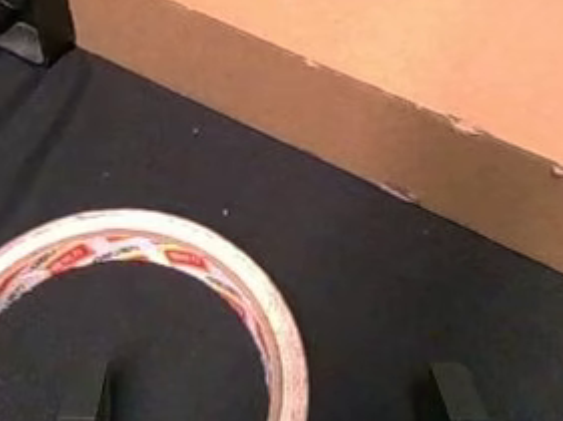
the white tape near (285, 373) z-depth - 187 millimetres.
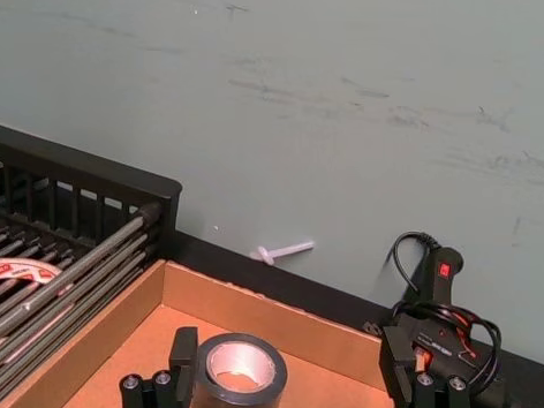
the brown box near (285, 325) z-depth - 330 millimetres.
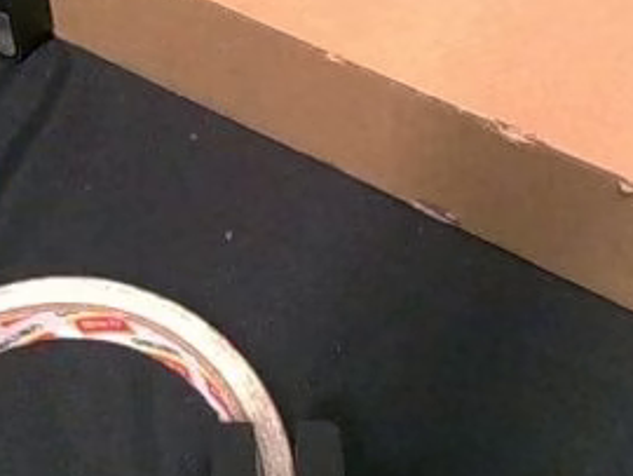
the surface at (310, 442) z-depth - 172 millimetres.
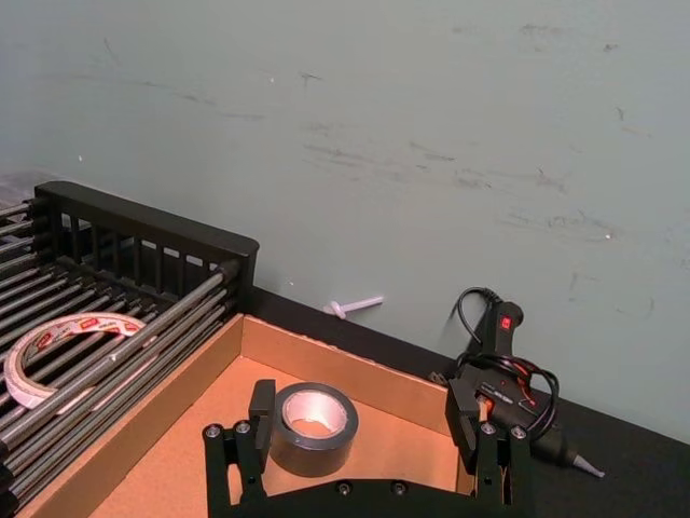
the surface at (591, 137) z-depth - 317 millimetres.
